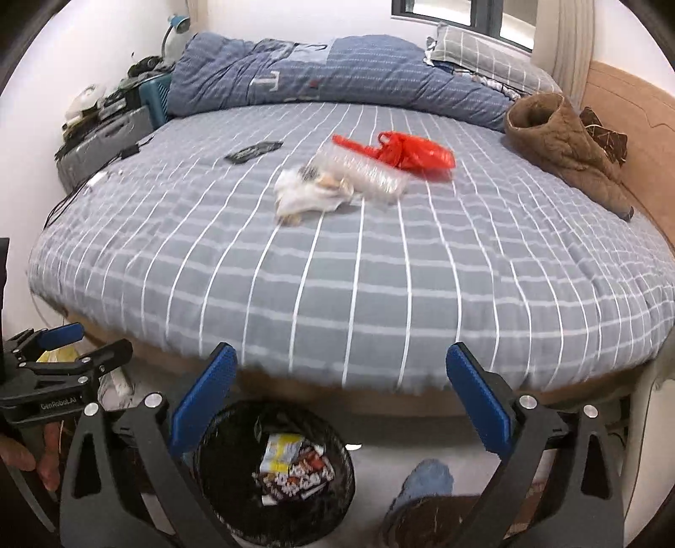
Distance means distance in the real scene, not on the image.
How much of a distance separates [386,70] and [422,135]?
1.263 ft

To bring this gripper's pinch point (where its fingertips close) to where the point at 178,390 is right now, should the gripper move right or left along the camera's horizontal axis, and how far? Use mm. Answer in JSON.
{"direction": "left", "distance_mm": 55}

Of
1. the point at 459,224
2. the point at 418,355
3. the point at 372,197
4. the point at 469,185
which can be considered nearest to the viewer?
the point at 418,355

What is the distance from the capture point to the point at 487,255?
0.898 feet

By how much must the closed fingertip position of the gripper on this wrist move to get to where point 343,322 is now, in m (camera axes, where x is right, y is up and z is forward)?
(-0.001, -0.005, 0.095)

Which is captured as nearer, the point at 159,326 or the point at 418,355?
the point at 418,355

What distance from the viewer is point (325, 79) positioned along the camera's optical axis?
75.6 centimetres

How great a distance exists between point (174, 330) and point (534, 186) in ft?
2.250

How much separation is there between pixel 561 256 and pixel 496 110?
0.786 m

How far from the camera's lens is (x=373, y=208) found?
33.4 centimetres

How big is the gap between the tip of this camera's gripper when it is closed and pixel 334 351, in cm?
9.7

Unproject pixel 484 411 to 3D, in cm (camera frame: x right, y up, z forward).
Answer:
(4.7, -4.5, 6.9)

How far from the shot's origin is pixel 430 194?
365mm

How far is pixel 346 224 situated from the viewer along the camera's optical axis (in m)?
0.306

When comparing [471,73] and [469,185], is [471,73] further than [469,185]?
Yes

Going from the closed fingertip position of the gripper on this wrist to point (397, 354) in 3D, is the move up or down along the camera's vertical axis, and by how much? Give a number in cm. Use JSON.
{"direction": "down", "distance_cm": 3.2}

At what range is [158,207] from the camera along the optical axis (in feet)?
1.107

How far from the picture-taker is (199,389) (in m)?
0.070

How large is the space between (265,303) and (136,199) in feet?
1.242

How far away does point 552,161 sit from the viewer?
1.638 feet

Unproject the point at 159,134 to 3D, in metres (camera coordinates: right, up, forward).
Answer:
(-0.729, 0.558, 0.722)

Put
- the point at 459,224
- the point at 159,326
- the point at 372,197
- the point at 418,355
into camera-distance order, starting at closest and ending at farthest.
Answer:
1. the point at 418,355
2. the point at 159,326
3. the point at 459,224
4. the point at 372,197

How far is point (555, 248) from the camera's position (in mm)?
300

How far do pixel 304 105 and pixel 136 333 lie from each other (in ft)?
3.036

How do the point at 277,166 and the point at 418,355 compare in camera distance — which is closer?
the point at 418,355

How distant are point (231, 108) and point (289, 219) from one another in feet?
3.106

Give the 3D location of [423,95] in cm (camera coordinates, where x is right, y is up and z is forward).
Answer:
(29.4, 66.2, 75.5)
